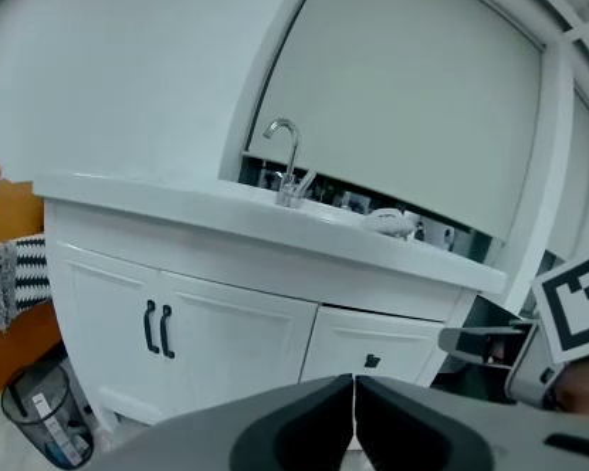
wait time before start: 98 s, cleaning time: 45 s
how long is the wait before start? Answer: the wait before start is 98 seconds.
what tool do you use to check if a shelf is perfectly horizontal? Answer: a spirit level
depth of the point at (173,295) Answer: 37.9 centimeters
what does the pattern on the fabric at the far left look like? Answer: it has a black and white zigzag-like pattern.
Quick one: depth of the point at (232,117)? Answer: 79.1 centimeters
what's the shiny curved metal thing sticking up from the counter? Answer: a faucet
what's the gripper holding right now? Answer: nothing
